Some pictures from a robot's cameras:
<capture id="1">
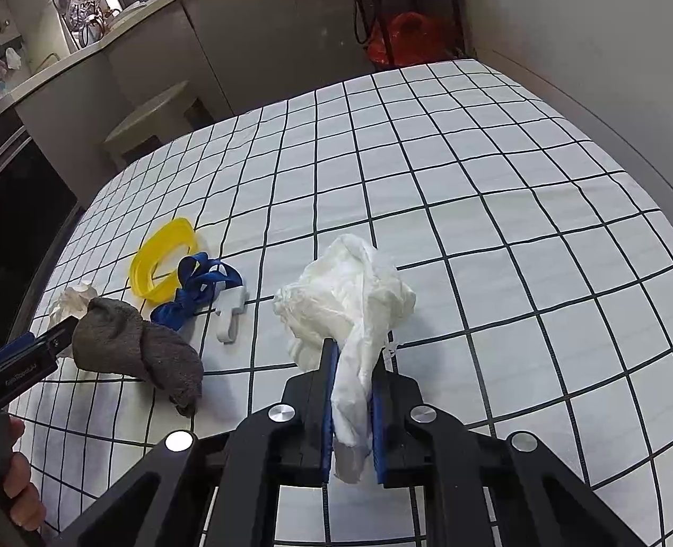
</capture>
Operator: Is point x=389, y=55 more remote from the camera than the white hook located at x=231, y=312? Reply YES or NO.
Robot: YES.
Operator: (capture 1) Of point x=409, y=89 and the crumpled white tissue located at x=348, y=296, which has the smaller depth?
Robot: The crumpled white tissue located at x=348, y=296.
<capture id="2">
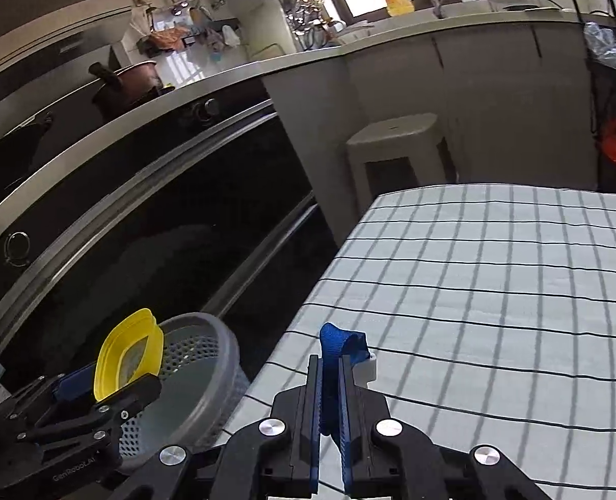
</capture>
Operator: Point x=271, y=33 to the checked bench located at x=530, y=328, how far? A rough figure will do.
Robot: Around 158 cm.
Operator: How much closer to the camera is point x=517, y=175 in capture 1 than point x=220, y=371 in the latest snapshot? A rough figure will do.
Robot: 12 cm.
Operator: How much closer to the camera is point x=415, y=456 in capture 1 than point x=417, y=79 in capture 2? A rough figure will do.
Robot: 89 cm.
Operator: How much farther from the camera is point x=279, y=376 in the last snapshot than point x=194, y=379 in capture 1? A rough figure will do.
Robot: 17 cm.
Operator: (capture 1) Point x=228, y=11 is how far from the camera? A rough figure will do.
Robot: Around 74 cm.
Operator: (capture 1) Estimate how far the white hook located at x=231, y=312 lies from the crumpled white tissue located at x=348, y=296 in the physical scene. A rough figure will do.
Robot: Around 10 cm.
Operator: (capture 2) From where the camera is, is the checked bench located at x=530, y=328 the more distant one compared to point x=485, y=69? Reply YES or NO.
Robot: NO.
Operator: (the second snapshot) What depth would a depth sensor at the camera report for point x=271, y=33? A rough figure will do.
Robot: Around 126 cm.
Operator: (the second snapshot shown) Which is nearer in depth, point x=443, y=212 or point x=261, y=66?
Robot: Point x=443, y=212.
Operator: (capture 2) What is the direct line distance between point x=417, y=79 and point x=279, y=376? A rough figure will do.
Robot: Around 108 cm.
